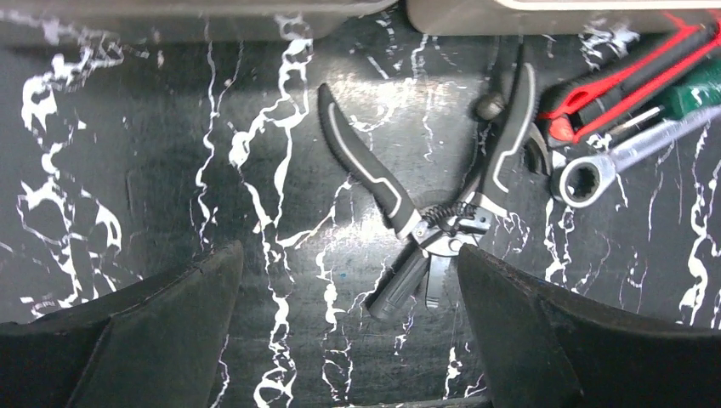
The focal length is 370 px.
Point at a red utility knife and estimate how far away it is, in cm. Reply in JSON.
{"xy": [587, 104], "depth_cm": 23.6}
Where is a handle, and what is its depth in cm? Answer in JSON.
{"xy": [359, 161], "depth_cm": 22.1}
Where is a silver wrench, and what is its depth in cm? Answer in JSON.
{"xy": [581, 180], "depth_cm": 26.7}
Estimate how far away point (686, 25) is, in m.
0.234
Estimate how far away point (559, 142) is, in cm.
24.1
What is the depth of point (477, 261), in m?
0.127
